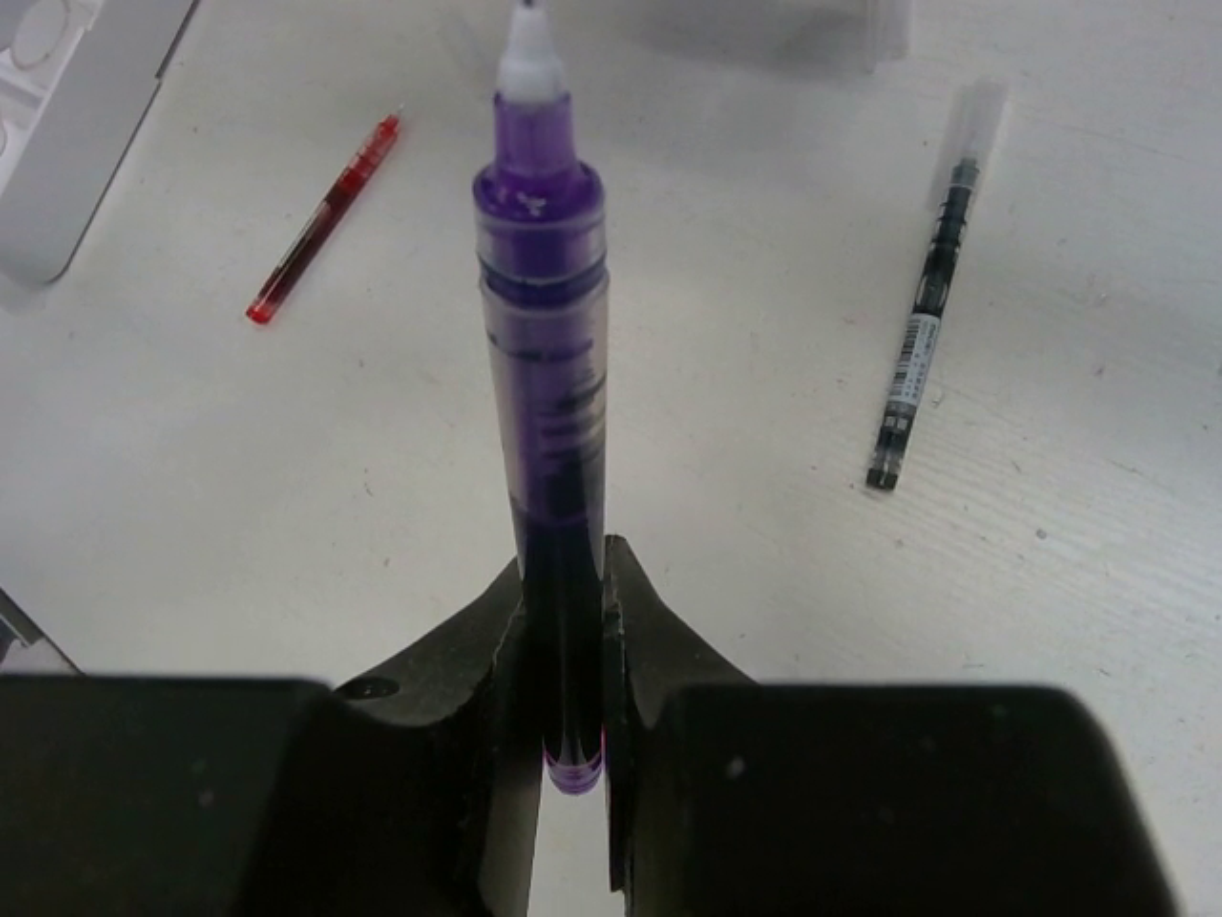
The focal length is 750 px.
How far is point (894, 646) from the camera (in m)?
0.237
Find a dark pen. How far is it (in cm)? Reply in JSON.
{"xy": [928, 323], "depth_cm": 24.1}
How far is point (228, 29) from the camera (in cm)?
40.2
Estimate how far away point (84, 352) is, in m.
0.403
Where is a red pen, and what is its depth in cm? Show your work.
Pixel: (319, 214)
Opposite edges: (254, 319), (398, 115)
Apparent size = √((398 − 254)² + (319 − 115)²) = 250 px
Physical size ≈ 11.7 cm
Distance = focal length × physical size ÷ apparent size = 750 × 11.7 ÷ 250 = 35.1 cm
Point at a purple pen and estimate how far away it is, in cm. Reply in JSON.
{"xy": [541, 381], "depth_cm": 6.5}
